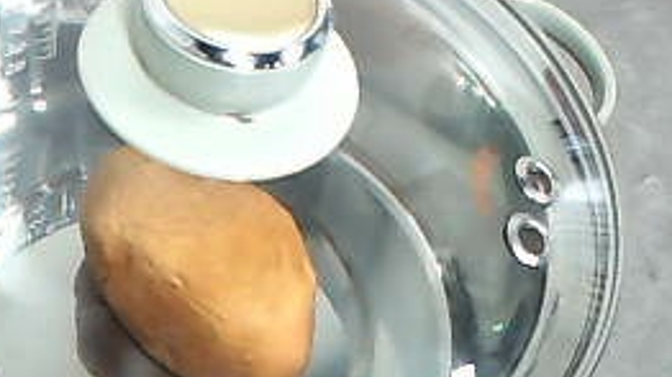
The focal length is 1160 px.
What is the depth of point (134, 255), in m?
0.340
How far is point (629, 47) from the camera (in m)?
0.624
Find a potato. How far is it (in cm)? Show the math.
Pixel: (201, 265)
Endpoints: (88, 188), (311, 348)
Apparent span = √((311 − 88)² + (348 − 188)²) = 274 px
Real span ≈ 8.2 cm
Distance from the camera = focal length × real span / apparent span = 1160 × 8.2 / 274 = 34.7 cm
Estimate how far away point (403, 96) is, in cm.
41.7
